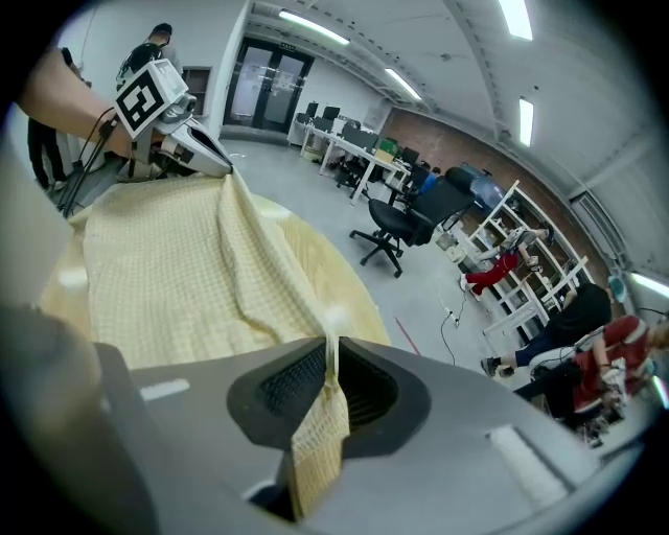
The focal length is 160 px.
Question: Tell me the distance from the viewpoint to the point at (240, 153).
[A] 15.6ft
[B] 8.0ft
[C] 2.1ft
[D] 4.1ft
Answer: [B]

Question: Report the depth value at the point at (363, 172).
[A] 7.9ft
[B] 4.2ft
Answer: [A]

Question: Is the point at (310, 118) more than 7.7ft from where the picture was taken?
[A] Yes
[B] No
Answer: [A]

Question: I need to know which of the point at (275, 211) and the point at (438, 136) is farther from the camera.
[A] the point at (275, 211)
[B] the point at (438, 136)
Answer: [B]

